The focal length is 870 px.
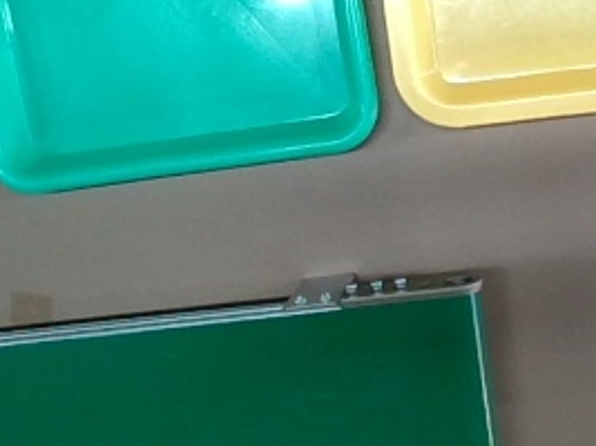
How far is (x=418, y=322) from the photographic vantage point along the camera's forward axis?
0.49 m

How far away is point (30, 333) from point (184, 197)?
12.3cm

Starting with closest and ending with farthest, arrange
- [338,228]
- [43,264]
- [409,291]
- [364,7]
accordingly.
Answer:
1. [409,291]
2. [364,7]
3. [338,228]
4. [43,264]

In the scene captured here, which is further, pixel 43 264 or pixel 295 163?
pixel 43 264

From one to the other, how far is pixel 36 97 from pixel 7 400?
0.19 meters

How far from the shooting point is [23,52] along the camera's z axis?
58.8 cm

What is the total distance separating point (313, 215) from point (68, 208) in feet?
0.54

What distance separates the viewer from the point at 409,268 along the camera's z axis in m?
0.56

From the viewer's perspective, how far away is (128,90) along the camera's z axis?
0.58 metres

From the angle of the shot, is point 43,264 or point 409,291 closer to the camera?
point 409,291

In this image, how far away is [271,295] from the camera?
58.3 cm

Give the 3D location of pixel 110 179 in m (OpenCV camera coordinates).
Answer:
(-0.114, -0.028, 0.567)

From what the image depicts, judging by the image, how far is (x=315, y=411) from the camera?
51.7 cm

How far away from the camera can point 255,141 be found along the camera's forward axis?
54.6 centimetres

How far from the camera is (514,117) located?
0.50m

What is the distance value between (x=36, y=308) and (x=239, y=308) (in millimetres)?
168

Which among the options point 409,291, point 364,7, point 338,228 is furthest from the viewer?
point 338,228

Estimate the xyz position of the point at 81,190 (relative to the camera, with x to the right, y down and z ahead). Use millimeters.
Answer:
(-138, -22, 598)

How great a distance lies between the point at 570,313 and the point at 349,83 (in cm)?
20.3

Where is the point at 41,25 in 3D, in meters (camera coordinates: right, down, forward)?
(-0.159, -0.126, 0.581)

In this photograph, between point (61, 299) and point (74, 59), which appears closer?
point (74, 59)

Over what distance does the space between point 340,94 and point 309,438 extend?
0.688 ft

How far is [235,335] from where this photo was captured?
1.697 ft
